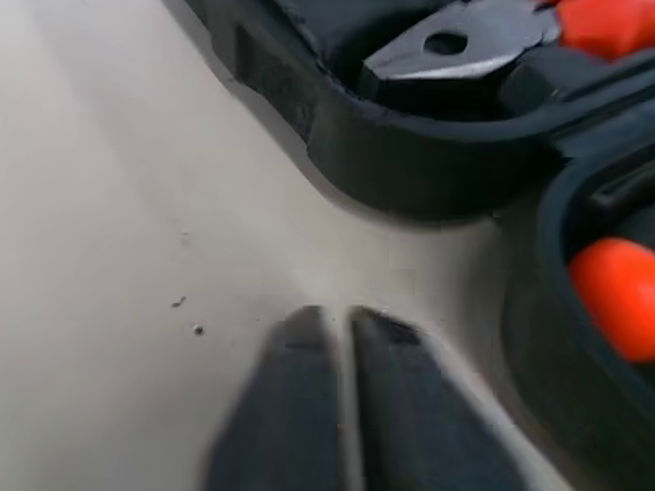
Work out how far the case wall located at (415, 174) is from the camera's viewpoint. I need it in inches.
~5 inches

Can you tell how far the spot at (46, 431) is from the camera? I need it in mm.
~101 millimetres

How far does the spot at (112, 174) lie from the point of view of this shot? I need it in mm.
~145 millimetres

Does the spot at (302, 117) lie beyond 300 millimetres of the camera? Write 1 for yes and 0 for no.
0

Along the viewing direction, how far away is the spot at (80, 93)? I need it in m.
~0.16 metres

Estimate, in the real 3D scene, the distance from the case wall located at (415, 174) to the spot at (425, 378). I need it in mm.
~62 millimetres

